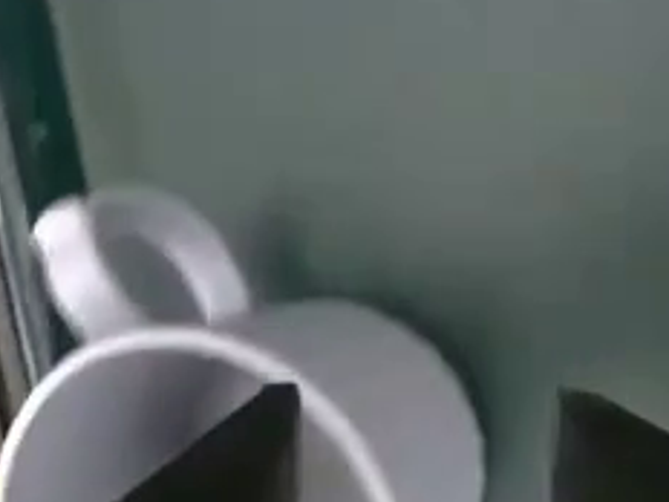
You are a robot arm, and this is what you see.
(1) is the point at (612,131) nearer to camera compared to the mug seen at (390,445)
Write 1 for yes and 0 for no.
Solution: 0
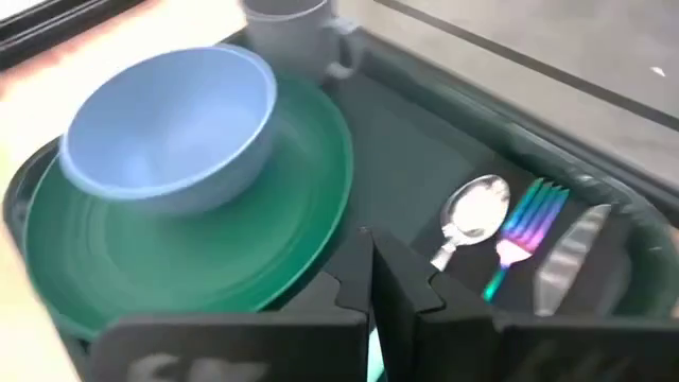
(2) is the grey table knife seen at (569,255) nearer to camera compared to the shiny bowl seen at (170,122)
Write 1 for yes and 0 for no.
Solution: 1
